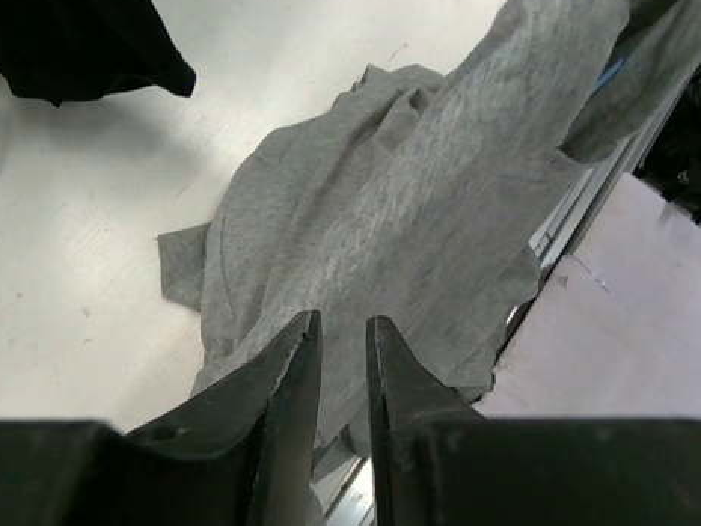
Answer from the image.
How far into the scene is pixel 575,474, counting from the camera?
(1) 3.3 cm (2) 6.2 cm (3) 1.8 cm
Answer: 1
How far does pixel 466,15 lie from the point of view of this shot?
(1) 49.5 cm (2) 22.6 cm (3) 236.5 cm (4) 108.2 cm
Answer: 1
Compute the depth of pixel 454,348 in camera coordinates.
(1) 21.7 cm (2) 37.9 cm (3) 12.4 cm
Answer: 2
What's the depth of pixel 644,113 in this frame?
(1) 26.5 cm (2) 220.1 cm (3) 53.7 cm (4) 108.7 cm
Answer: 1
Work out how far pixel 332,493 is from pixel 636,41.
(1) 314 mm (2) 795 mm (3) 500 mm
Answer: 1
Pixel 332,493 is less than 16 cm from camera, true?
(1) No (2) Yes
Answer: 1
